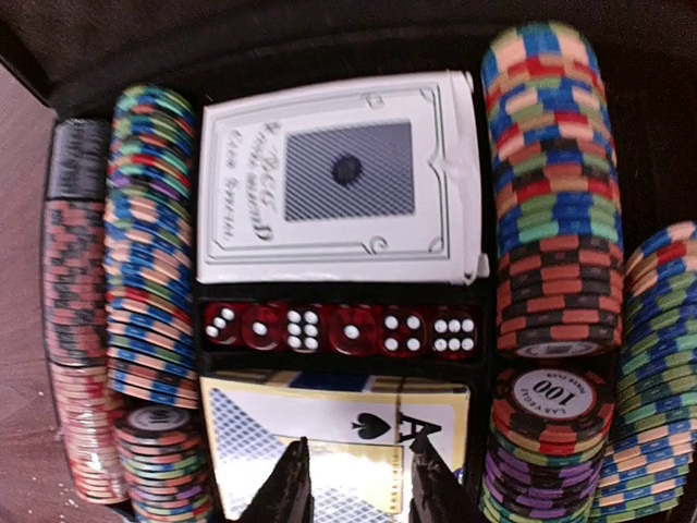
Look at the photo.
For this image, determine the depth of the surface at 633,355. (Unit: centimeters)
8.9 cm or so.
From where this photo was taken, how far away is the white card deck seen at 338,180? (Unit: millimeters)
Depth: 107 mm.
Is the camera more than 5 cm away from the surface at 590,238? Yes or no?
Yes.
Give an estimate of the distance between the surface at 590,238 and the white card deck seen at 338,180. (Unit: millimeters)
I'd say 72 mm.
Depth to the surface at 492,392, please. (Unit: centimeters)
I'd estimate 10.3 cm.
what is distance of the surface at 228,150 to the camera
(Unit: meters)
I'd estimate 0.118 m.
